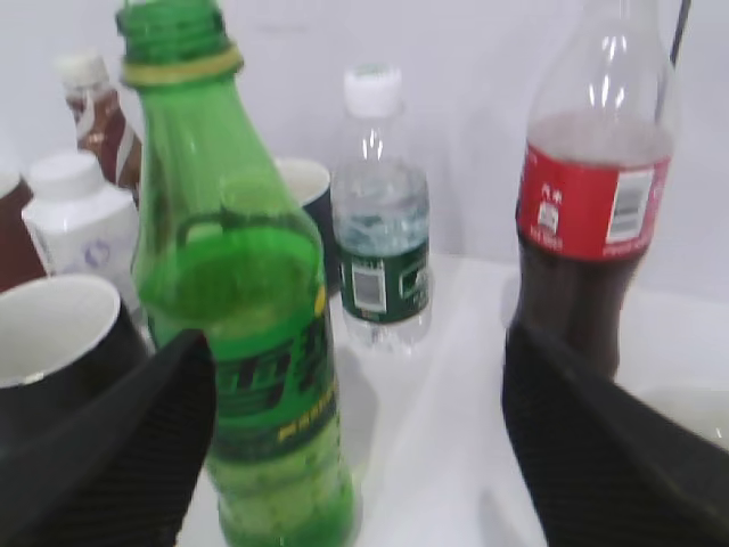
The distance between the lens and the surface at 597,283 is 253 mm.
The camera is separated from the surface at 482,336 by 349 mm.
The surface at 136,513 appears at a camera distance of 82 mm.
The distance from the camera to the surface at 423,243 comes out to 321 mm.
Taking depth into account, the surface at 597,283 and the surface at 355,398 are 140 mm apart.
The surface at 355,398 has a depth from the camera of 309 mm.
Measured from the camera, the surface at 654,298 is 376 mm away.
